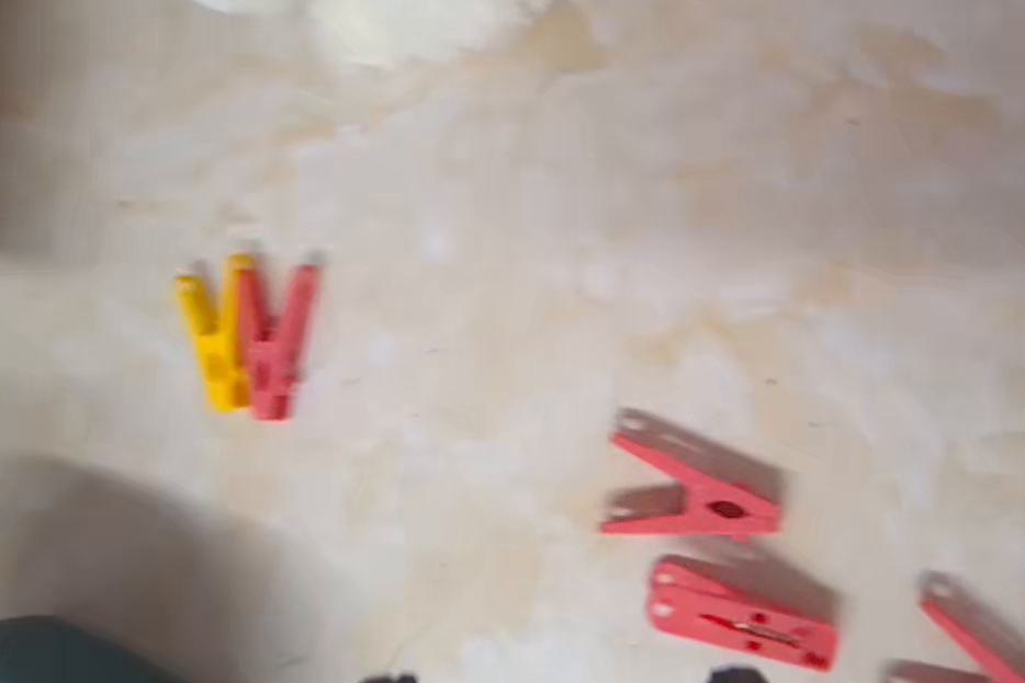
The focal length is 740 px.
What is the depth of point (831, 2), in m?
0.243
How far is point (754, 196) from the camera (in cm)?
24.2
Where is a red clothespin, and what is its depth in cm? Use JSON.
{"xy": [701, 610], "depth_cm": 21.1}
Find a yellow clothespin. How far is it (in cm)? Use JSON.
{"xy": [211, 327], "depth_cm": 28.9}
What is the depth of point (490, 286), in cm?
26.5
